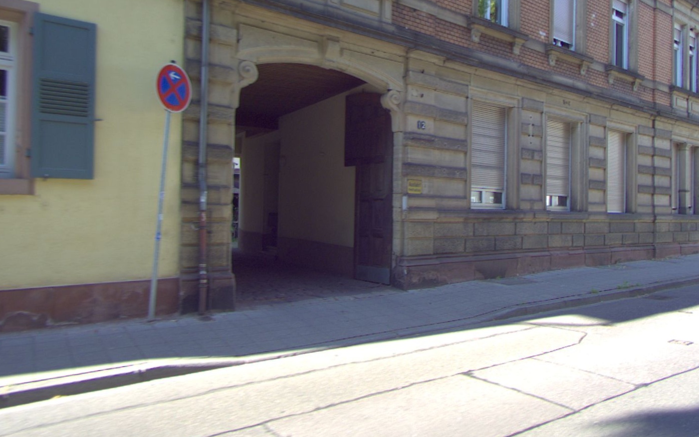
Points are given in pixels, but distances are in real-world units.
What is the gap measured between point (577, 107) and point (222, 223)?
938 centimetres

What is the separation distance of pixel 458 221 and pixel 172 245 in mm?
5405

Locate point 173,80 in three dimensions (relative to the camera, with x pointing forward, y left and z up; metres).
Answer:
(6.39, 2.28, 1.72)

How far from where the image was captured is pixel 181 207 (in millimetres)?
6665

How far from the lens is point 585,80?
40.1 ft

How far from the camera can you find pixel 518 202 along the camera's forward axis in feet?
35.4

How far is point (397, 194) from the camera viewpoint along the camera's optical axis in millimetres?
8902

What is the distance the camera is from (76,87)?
238 inches

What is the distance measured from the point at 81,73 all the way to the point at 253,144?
9841mm

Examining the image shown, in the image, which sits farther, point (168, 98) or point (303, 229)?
point (303, 229)

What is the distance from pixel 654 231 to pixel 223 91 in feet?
43.4

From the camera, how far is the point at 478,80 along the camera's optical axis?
9.98 meters

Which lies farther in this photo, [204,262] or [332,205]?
[332,205]

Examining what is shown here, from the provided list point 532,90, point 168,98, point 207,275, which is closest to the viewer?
point 168,98

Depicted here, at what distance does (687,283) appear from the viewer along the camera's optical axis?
980 cm

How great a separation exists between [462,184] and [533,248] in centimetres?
262

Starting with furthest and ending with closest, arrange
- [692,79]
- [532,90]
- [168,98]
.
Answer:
[692,79], [532,90], [168,98]

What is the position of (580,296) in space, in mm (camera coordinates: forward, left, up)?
(8479, -4004, -1297)

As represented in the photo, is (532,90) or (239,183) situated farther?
(239,183)

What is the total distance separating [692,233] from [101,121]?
17263 mm

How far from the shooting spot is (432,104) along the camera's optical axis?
30.2ft

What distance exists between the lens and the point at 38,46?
5.81 meters

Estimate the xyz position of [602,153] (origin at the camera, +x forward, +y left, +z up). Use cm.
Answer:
(1271, -667, 164)
